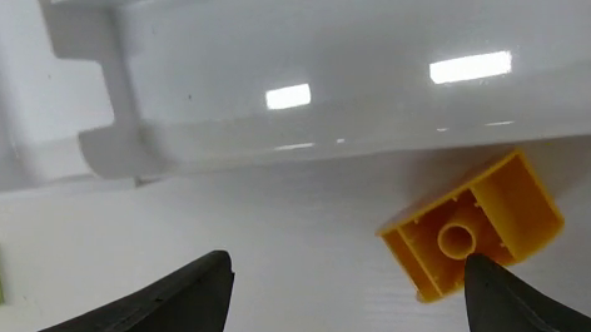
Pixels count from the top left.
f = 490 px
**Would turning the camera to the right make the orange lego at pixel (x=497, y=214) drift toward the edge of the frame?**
No

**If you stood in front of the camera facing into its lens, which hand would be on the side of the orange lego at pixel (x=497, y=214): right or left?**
Left

